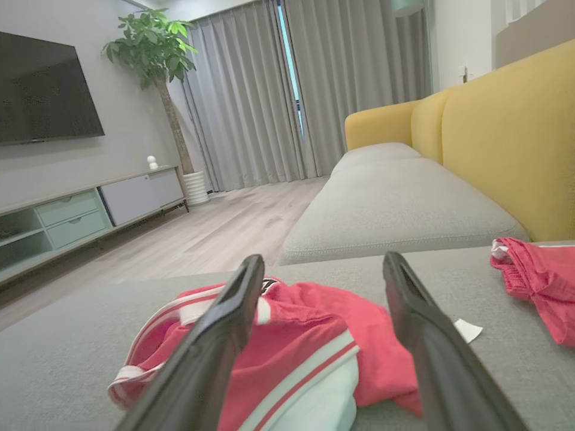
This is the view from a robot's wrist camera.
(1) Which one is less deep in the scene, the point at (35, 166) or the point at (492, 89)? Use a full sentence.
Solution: The nearer to the camera, of the point at (35, 166) and the point at (492, 89), is the point at (492, 89).
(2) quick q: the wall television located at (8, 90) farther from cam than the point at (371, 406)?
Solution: yep
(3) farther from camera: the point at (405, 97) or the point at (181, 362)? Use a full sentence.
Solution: Depth comparison of the point at (405, 97) and the point at (181, 362): the farther is the point at (405, 97).
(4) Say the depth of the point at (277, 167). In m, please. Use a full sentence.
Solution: The camera sees the point at (277, 167) at a depth of 3.97 meters.
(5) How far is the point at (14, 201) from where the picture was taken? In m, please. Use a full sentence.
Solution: Measured from the camera, the point at (14, 201) is 2.13 meters away.
